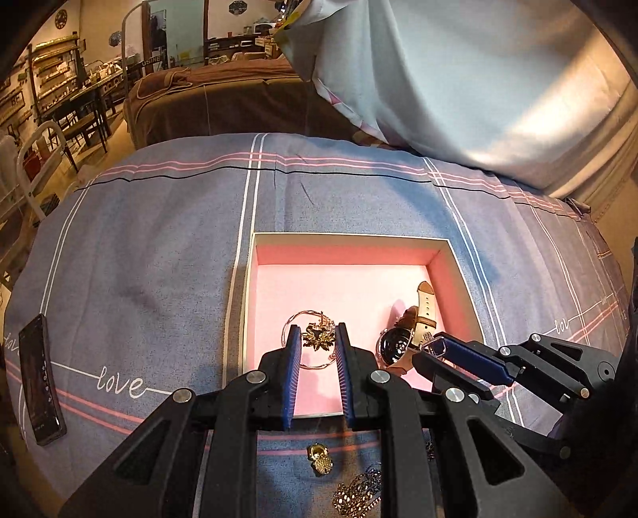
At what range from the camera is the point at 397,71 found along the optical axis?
1.059 feet

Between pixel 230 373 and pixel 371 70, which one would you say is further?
pixel 371 70

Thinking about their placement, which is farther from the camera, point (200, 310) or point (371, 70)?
point (371, 70)

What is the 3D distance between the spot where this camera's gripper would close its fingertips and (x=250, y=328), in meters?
0.070

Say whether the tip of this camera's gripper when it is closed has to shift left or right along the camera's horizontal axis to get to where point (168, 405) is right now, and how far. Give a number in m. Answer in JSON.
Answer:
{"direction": "left", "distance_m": 0.048}

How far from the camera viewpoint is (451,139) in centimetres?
39.2

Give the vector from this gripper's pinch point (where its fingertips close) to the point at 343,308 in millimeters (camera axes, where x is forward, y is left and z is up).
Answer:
(99, -23, -4)

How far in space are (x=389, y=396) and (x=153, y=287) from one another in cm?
24.0

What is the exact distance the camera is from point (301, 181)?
0.316 m

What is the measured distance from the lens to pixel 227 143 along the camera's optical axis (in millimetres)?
345

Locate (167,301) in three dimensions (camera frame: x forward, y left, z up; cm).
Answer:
(20.5, 14.8, -3.3)

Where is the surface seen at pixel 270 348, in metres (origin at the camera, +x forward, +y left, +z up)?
(0.199, 0.042, -0.069)

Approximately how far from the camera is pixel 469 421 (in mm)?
53

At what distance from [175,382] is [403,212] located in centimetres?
32.5

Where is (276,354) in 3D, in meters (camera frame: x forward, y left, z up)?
(0.095, 0.017, -0.035)

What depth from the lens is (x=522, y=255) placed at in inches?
12.47

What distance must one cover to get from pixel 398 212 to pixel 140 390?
0.354 meters

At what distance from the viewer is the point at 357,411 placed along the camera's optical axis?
0.217ft

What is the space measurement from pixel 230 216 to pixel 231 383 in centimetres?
23.4

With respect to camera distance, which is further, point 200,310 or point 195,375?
point 200,310

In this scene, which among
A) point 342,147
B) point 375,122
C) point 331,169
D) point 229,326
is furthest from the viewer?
point 375,122

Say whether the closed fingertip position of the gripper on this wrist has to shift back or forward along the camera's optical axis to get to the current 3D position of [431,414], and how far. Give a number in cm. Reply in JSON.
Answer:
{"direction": "back", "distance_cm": 6.8}

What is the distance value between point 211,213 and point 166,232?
60mm

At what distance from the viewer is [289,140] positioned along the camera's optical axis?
0.365 m

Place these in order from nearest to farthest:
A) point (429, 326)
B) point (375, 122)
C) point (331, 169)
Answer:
point (429, 326) → point (331, 169) → point (375, 122)

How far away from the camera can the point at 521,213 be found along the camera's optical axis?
0.379 metres

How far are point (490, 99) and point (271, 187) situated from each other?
0.448 metres
